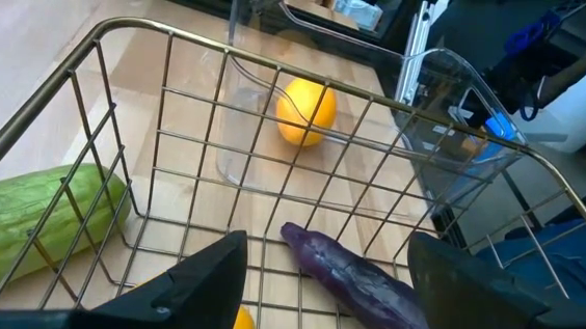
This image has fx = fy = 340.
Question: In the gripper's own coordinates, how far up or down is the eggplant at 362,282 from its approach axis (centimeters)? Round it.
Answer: down by 8 cm

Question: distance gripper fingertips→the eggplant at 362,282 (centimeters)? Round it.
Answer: approx 13 cm

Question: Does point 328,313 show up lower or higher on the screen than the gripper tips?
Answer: lower

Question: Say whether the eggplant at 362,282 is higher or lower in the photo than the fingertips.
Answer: lower

